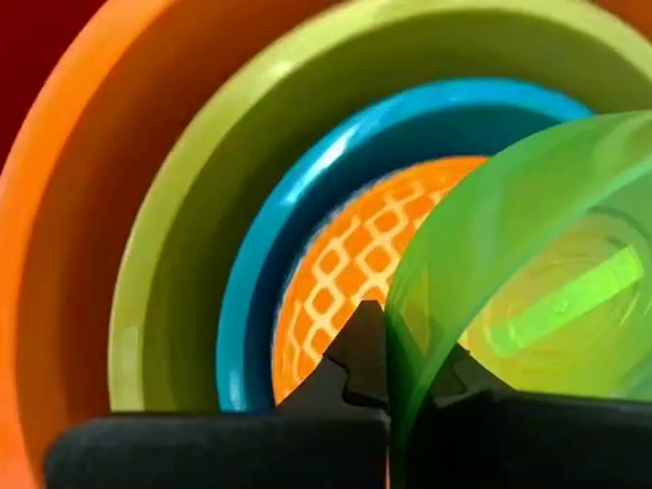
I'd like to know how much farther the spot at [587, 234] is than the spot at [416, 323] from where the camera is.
30 millimeters

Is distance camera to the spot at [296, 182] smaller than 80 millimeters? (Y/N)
N

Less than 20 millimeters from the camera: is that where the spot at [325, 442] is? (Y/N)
N

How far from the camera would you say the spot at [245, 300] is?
118 millimeters

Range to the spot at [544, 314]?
116 millimeters

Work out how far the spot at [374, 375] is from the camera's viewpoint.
68 millimeters

